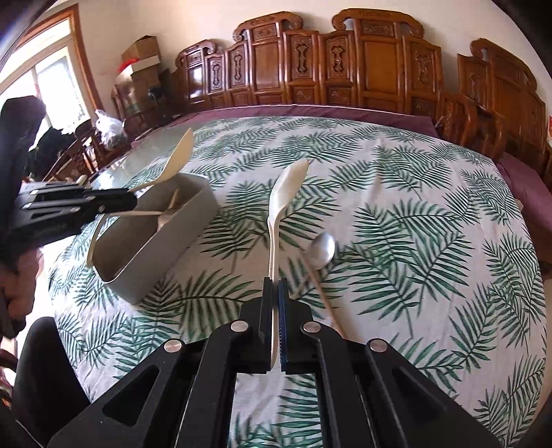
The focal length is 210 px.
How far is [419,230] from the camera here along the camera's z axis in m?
0.231

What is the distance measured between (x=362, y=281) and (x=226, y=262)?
156mm

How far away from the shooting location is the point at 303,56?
919mm

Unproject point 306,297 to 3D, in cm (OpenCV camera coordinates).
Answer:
(3.2, 6.5, 20.3)

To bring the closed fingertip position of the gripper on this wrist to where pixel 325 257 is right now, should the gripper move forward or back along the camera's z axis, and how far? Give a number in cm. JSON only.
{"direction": "forward", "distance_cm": 10.0}

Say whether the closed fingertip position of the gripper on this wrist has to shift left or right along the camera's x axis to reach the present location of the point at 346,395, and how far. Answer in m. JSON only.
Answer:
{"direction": "right", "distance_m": 0.019}

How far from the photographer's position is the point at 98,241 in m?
0.244

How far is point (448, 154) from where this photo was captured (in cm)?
34.7

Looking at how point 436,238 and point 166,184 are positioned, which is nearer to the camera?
point 436,238

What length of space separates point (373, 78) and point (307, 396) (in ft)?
4.171

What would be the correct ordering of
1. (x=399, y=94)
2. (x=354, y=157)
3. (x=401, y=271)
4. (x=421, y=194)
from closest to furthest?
1. (x=401, y=271)
2. (x=421, y=194)
3. (x=354, y=157)
4. (x=399, y=94)

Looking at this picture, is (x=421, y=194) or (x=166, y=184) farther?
(x=166, y=184)

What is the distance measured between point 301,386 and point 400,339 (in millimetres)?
99

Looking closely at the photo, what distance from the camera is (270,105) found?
113.8 cm

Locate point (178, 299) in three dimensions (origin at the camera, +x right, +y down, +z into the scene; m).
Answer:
(-0.113, 0.078, 0.222)

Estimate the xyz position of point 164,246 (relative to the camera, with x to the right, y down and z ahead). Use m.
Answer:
(-0.137, 0.017, 0.240)

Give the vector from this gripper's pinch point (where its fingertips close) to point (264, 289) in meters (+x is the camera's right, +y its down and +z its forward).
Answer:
(-0.006, -0.006, -0.019)

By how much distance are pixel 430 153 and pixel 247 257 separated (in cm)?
44.4

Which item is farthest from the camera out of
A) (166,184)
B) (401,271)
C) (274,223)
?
(166,184)

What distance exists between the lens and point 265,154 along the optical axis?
424 millimetres

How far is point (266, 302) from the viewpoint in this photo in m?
0.100

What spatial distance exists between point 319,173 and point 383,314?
24.9cm

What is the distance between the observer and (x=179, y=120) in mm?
1399

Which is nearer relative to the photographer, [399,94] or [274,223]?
[274,223]

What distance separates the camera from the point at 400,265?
20.5 cm

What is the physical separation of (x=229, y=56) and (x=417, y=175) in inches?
60.13

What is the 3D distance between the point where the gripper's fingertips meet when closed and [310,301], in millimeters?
84
